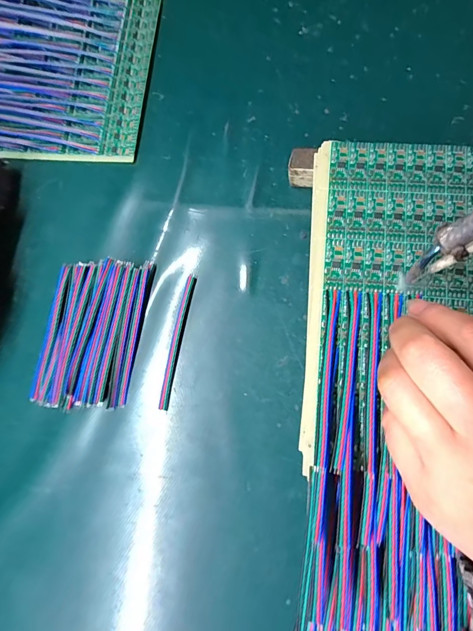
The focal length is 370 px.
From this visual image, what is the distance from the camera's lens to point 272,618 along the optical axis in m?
0.24

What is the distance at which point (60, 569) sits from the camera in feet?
0.89

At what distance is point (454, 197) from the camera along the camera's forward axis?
20.3 cm

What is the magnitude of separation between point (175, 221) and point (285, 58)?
16.9cm

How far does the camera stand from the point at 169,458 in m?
0.26

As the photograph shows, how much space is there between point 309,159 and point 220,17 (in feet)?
0.58

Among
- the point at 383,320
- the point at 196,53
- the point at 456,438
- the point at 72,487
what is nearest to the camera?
the point at 456,438

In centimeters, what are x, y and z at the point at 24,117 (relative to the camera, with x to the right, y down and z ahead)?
(-17.0, -16.3, 30.2)

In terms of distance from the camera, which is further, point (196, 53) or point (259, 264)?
point (196, 53)

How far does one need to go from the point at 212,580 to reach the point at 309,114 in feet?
1.10

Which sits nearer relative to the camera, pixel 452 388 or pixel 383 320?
pixel 452 388

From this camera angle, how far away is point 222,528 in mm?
253

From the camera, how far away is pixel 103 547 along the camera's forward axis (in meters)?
0.27

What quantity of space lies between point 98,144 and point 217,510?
285 mm

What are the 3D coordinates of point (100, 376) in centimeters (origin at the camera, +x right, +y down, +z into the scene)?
(-9.1, 3.9, 27.0)

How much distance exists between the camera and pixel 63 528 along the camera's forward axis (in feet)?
0.90

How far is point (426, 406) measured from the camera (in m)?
0.14

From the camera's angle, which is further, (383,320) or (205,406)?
(205,406)

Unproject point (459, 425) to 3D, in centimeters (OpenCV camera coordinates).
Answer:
(8.5, 4.1, 13.5)

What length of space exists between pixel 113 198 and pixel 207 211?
7.6 centimetres

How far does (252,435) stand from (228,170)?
196 mm

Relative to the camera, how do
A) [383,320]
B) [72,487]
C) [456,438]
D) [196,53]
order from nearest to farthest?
[456,438]
[383,320]
[72,487]
[196,53]

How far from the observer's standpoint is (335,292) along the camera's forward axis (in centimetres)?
21.2
